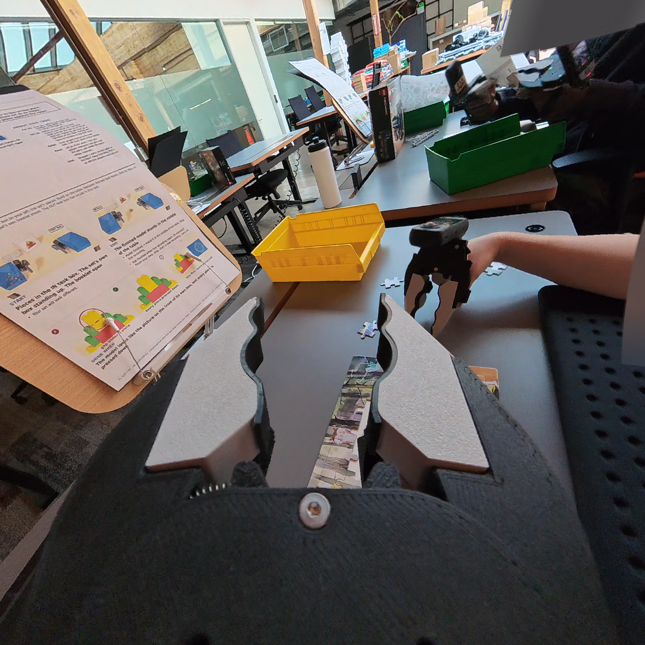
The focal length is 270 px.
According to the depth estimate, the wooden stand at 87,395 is 35.0 cm from the camera.
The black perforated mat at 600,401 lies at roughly 29.9 cm from the camera.
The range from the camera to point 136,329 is 39.7 cm.
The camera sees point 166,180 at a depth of 170.8 cm.
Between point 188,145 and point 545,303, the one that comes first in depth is point 545,303.
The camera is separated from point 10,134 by 35.9 cm.
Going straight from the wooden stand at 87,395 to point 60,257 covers 18.2 cm.
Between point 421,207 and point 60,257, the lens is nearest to point 60,257.
